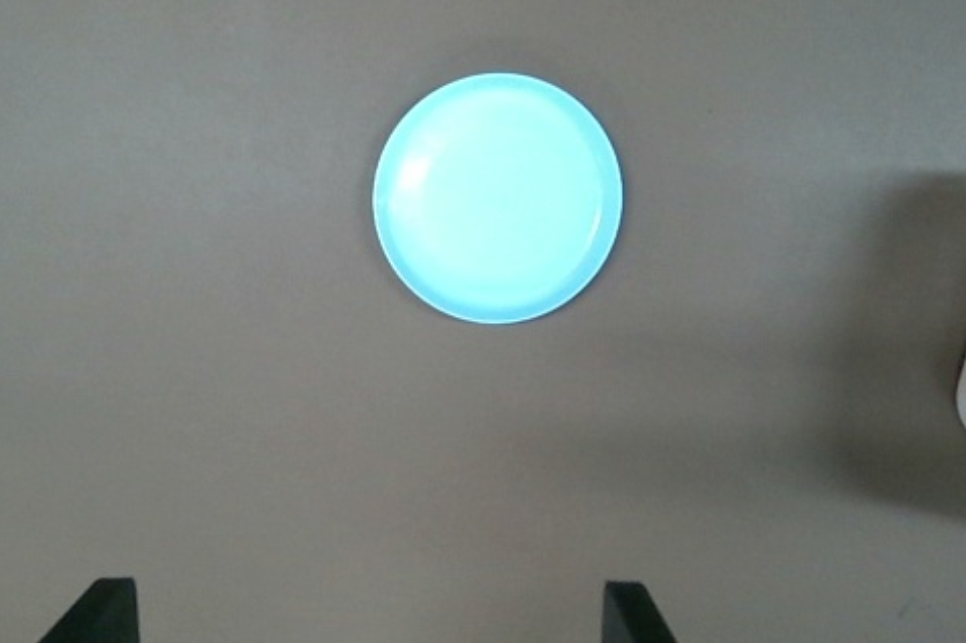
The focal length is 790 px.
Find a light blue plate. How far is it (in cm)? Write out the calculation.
Pixel: (497, 192)
Endpoints: (498, 74), (498, 322)
Span in pixels = 322 − 74 = 248 px
Real span ≈ 18.5 cm
Distance from the camera = focal length × real span / span in pixels = 790 × 18.5 / 248 = 58.9 cm
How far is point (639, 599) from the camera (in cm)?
14.2
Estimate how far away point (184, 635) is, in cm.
67.7
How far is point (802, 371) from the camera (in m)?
0.606
